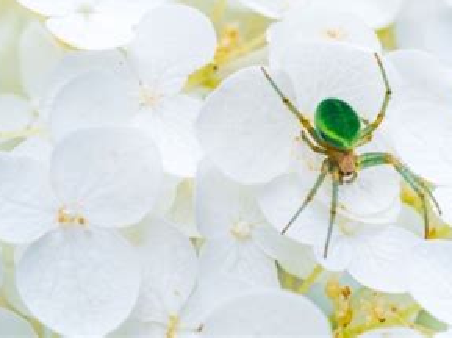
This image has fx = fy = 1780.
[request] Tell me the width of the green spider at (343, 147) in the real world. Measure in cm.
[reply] Close to 1.7 cm.
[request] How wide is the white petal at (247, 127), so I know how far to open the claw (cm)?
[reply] It measures about 1.1 cm.
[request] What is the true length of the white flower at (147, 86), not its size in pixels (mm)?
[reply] My estimate is 19 mm.
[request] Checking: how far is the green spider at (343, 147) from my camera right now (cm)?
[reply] The depth is 17.0 cm.
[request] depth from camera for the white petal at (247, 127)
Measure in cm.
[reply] The depth is 16.9 cm.
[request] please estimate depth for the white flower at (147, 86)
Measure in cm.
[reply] The depth is 17.4 cm.
